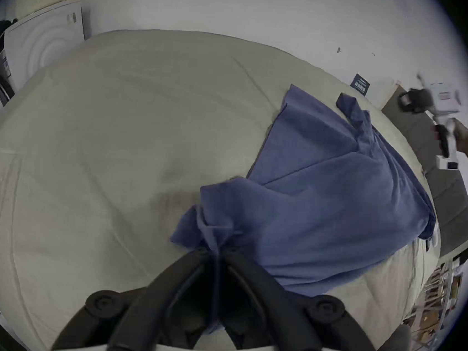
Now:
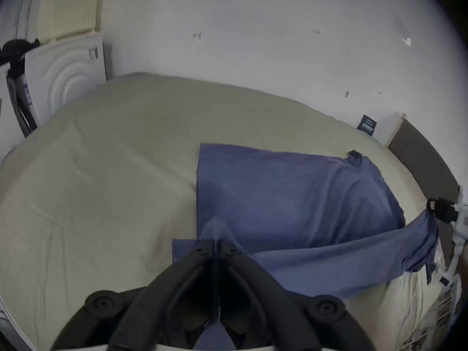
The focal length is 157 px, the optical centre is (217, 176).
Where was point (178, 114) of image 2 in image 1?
[153, 48]
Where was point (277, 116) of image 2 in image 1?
[261, 54]
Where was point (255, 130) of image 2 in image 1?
[235, 58]
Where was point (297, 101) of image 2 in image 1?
[285, 52]
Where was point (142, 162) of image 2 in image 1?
[108, 80]
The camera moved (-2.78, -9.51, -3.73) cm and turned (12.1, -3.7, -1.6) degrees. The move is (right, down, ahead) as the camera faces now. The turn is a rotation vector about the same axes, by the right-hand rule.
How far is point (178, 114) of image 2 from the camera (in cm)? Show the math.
Match in image 1: (153, 48)
Lens distortion: too large to triangulate
Depth by eye ~ 40.9 cm
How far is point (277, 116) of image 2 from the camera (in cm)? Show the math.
Match in image 1: (261, 54)
Lens distortion: too large to triangulate
Depth by eye ~ 52.3 cm
